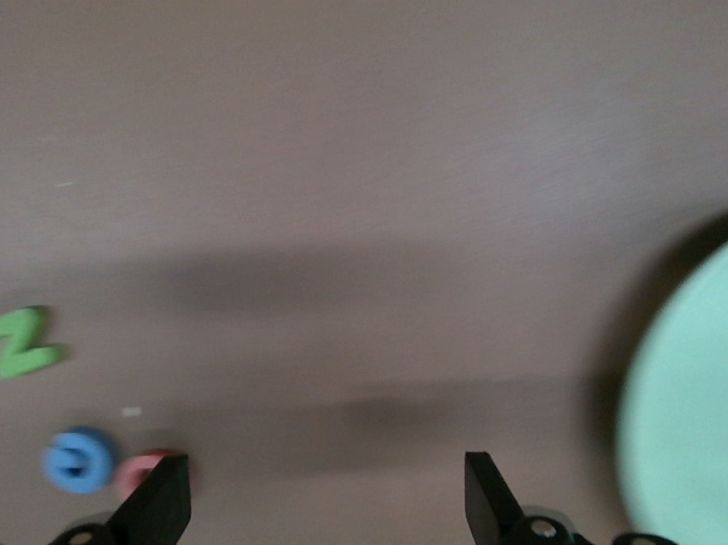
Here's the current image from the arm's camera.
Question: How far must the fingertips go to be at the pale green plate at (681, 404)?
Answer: Approximately 15.6 centimeters.

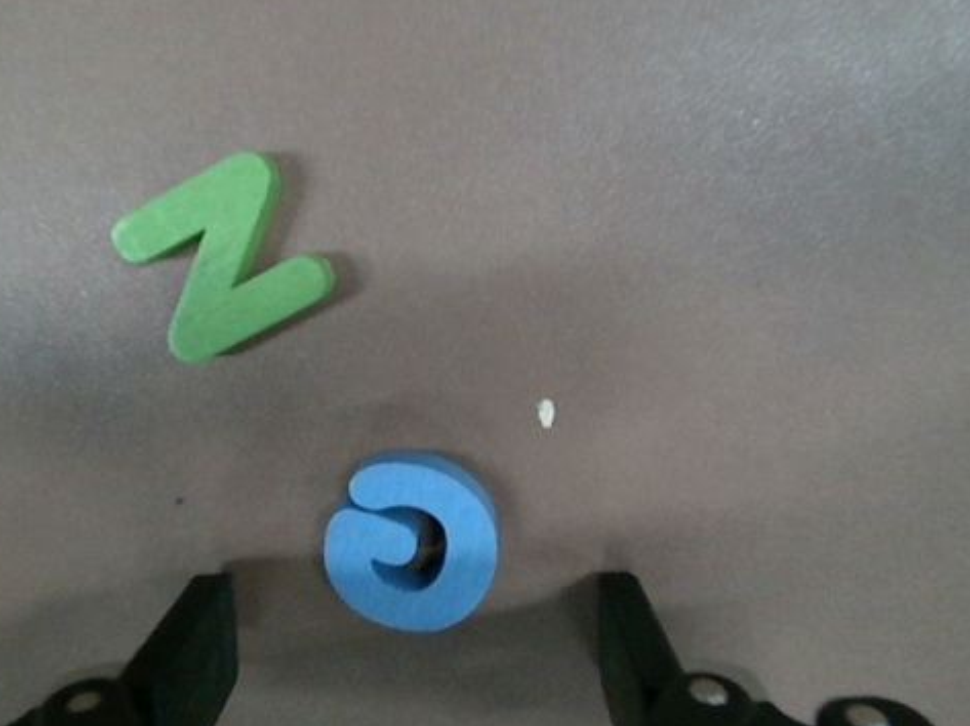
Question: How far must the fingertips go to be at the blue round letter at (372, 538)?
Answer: Approximately 2.9 centimeters.

